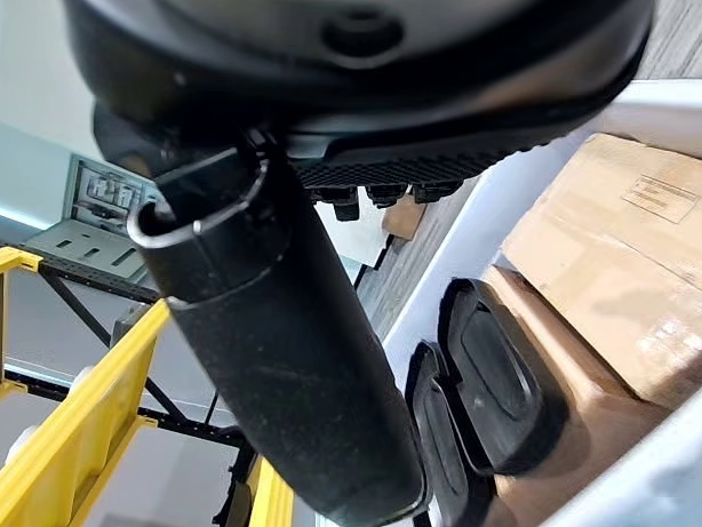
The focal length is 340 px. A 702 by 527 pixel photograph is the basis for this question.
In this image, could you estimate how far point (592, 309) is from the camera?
0.38 meters

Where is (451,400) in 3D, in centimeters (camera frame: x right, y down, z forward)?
(14.8, 20.3, 50.8)

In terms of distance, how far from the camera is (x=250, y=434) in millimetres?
68

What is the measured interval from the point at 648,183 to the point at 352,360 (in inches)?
17.67

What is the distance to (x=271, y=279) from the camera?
6.0 centimetres

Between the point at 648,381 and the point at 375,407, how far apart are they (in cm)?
35.6

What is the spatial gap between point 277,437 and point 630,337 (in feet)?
1.28

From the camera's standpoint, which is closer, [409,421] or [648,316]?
[409,421]

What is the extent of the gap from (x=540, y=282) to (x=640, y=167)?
168 millimetres

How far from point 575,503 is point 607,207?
1.051 feet

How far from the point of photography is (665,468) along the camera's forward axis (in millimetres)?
225

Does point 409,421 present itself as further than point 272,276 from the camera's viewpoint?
Yes

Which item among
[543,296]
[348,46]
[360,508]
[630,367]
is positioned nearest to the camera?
[348,46]

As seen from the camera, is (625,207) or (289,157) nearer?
(289,157)

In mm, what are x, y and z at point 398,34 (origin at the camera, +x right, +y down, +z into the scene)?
(6, -31, 48)

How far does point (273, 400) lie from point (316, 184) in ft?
0.15

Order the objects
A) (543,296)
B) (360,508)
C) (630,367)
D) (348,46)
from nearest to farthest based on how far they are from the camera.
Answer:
(348,46) → (360,508) → (630,367) → (543,296)

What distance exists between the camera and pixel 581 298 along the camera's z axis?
1.300ft

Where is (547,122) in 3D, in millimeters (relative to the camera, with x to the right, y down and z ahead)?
(33, -24, 58)

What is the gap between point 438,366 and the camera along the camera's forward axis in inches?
22.27

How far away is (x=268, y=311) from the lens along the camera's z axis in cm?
6.0

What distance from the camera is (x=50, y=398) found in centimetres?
86.7

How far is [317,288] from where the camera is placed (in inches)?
2.57
